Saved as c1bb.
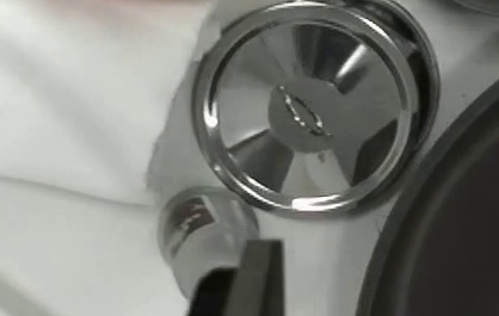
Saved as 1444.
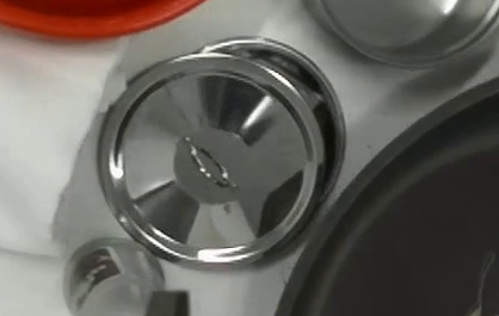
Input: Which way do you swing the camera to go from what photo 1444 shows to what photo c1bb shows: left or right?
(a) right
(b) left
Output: (b)
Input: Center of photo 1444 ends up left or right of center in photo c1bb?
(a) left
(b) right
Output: (b)
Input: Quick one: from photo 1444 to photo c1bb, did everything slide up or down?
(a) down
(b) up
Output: (b)
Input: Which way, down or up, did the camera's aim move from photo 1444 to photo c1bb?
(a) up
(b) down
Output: (b)
